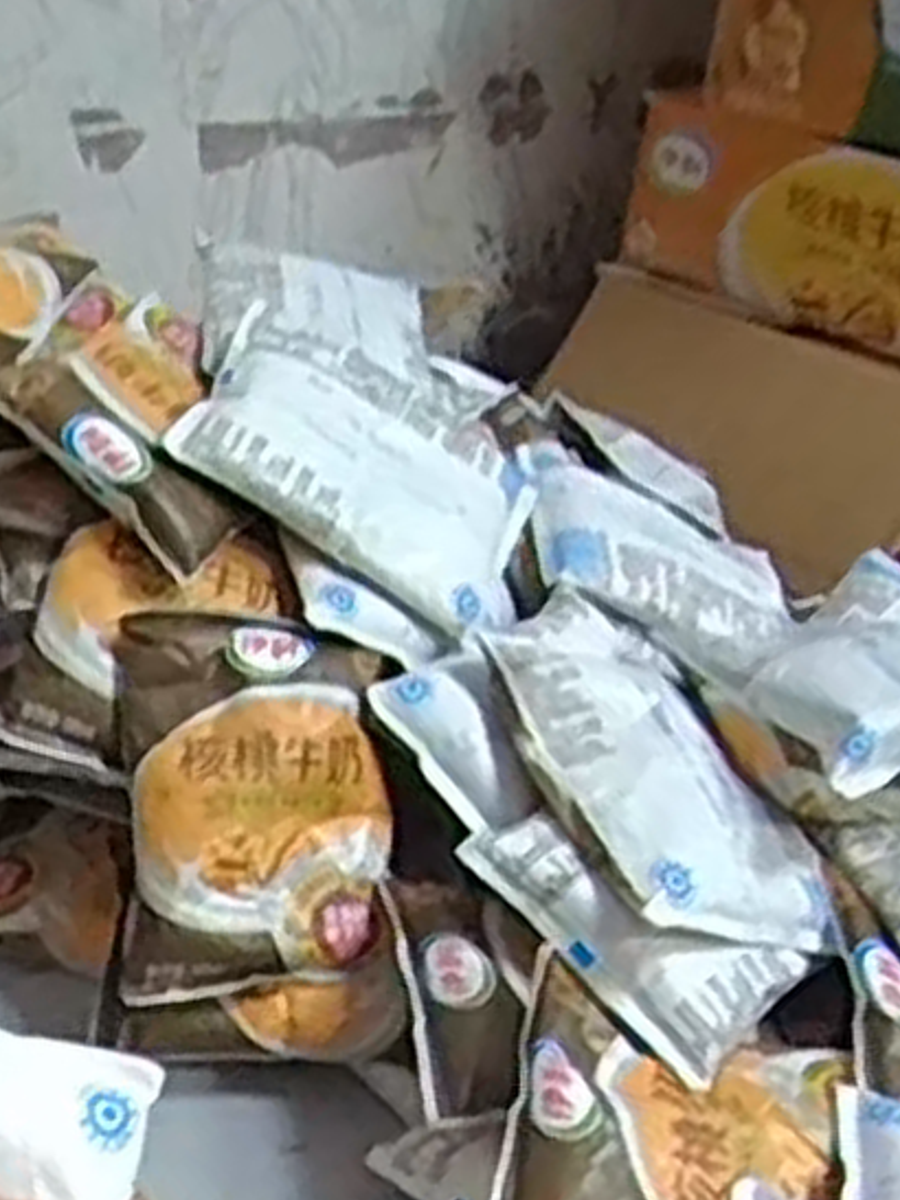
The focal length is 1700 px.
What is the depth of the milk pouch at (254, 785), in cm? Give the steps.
Edges: (218, 612), (218, 998)
Actual size: about 12.5 cm
Size in the image = 998 - 612 = 386 px
Depth = focal length * actual size / size in the image = 1700 * 12.5 / 386 = 55.1 cm
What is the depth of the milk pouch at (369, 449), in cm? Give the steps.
Edges: (192, 409), (515, 621)
Actual size: about 14.0 cm
Size in the image = sqrt((515 - 192)^2 + (621 - 409)^2) = 386 px
Depth = focal length * actual size / size in the image = 1700 * 14.0 / 386 = 61.7 cm
